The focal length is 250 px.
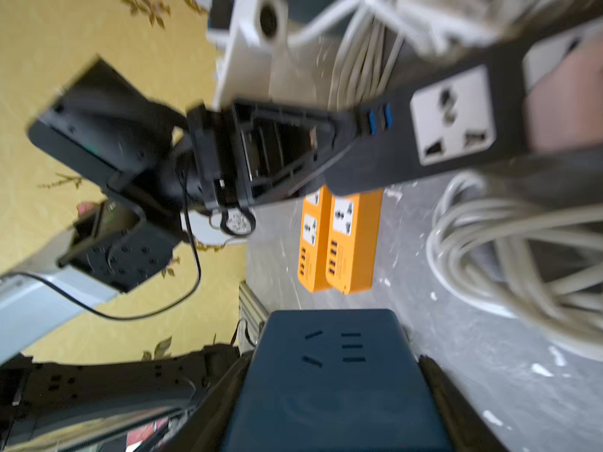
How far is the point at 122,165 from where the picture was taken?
19.7cm

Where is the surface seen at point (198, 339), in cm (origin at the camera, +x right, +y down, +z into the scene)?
(-28.9, 30.6, 77.0)

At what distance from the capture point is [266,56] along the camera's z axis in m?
0.18

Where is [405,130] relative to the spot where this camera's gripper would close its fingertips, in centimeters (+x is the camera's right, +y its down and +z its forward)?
(4.5, -9.9, 3.6)

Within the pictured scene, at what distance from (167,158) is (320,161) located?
0.13 m

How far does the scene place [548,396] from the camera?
0.14 m

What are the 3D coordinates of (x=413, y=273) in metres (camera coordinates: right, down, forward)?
(0.106, 0.042, 0.228)

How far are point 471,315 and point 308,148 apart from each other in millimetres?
169

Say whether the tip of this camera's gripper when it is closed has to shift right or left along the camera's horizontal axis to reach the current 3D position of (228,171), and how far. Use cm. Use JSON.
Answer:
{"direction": "left", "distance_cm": 5.7}

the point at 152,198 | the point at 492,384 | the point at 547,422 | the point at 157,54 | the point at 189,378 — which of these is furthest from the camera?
the point at 157,54

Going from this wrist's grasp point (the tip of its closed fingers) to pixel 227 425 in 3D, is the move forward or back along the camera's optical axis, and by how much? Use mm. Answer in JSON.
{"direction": "back", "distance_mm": 25}

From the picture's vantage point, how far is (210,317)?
0.77 m

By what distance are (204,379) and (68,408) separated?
5.89 inches

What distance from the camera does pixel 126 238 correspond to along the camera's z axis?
0.766 feet

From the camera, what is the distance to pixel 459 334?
19.0 centimetres

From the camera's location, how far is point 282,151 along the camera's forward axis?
0.540 feet

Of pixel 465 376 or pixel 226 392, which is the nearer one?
pixel 226 392

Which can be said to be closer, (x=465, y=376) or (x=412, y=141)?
(x=412, y=141)

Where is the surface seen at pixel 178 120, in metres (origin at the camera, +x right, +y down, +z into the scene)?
(-0.088, -0.072, 0.196)

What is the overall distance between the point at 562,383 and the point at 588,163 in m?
0.12

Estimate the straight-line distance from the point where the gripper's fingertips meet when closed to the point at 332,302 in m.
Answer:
0.26

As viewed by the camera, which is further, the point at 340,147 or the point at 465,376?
the point at 465,376

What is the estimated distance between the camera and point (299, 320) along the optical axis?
102 mm

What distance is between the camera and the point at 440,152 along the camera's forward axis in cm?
12.3

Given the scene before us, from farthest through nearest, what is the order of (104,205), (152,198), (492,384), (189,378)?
(189,378)
(104,205)
(152,198)
(492,384)

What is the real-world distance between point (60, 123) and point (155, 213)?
77 millimetres

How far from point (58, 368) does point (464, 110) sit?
48.8cm
